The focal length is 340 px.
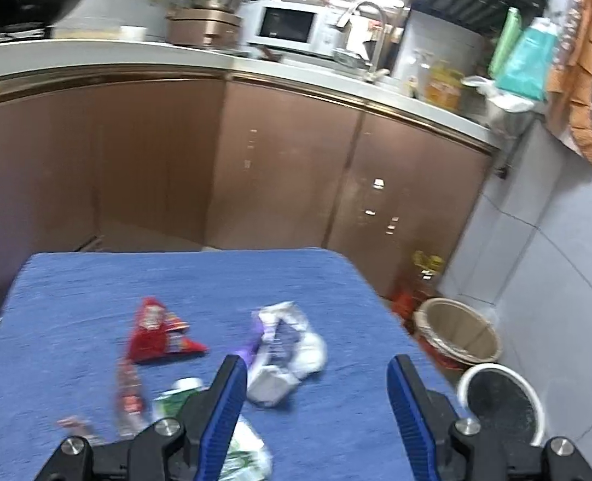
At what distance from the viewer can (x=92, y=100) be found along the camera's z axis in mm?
476

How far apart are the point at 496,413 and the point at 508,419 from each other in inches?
1.57

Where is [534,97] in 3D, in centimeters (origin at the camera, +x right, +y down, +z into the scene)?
(56.9, -37.1, 61.6)

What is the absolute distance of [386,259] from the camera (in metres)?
1.165

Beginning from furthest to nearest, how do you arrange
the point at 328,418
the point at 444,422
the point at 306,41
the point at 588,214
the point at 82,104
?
the point at 306,41 → the point at 588,214 → the point at 82,104 → the point at 328,418 → the point at 444,422

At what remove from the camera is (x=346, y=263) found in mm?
629

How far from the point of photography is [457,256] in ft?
3.509

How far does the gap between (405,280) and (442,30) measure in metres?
1.151

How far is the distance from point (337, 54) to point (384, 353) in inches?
52.36

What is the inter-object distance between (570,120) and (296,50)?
118.0 cm

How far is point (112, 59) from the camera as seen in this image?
0.467 meters

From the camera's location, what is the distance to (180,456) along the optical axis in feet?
0.216

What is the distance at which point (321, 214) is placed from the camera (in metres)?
1.146

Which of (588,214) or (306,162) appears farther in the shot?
(306,162)

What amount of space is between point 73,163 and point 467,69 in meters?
1.541

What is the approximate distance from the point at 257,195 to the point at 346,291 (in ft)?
2.283

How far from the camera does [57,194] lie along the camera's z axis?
0.468 meters

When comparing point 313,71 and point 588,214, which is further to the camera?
point 313,71

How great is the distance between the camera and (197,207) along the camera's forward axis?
112.3cm

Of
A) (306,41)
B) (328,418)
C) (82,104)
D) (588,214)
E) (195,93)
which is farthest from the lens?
(306,41)

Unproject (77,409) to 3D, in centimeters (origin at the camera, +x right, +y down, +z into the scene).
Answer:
(-22.6, 16.3, 25.7)

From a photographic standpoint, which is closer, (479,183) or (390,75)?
(479,183)

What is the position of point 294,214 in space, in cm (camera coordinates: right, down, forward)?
(-0.7, -9.1, 116.5)
